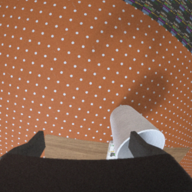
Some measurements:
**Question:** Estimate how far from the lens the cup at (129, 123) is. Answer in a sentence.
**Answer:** That's 19.5 centimetres.

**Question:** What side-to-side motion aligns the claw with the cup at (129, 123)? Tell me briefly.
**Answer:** Best guess: 6.9 centimetres right.

